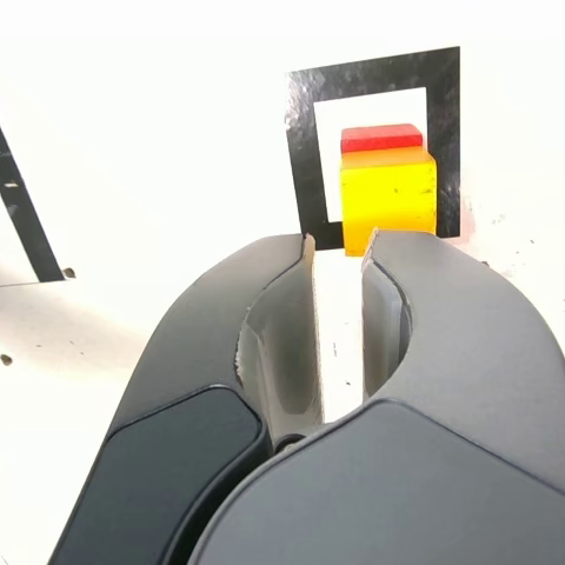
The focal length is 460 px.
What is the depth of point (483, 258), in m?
0.288
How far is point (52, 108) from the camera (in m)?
0.268
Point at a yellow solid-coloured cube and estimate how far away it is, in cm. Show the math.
Position in the image: (389, 185)
Opposite edges: (343, 204), (436, 197)
Apparent size = √((436 − 343)² + (204 − 197)²) = 93 px
Actual size ≈ 3.9 cm
Depth = focal length × actual size / apparent size = 460 × 3.9 / 93 = 19.3 cm
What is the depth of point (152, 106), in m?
0.263
